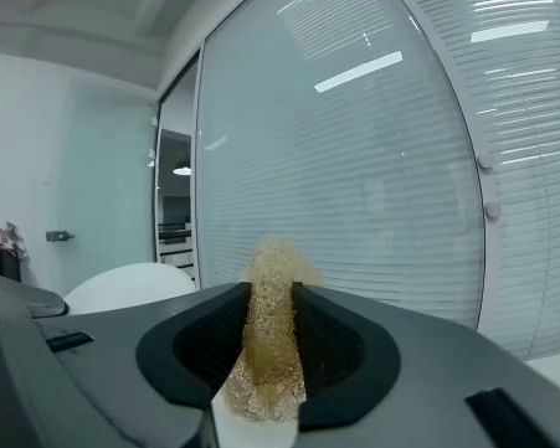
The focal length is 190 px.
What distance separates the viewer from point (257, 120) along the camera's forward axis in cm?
62.5

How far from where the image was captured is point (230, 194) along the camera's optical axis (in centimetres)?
74.9

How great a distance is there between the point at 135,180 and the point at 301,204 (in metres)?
1.689

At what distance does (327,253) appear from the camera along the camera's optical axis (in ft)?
1.693

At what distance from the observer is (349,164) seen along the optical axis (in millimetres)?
450

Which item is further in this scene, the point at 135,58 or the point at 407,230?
the point at 135,58

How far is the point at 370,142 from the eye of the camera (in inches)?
16.05

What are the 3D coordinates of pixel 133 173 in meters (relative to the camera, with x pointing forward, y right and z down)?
(1.415, -1.366, -0.419)

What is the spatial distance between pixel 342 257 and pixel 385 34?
644 millimetres

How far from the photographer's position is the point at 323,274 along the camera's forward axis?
528mm

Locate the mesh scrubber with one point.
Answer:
[268, 336]

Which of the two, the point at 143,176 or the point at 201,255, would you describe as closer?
the point at 201,255

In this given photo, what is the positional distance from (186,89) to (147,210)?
4.064ft

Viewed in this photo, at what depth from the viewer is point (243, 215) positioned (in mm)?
706

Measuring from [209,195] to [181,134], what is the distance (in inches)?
70.60

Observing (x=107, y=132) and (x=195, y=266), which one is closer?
(x=195, y=266)

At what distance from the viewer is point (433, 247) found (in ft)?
1.163

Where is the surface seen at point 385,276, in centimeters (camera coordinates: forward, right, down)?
(42.6, 25.4, 13.4)
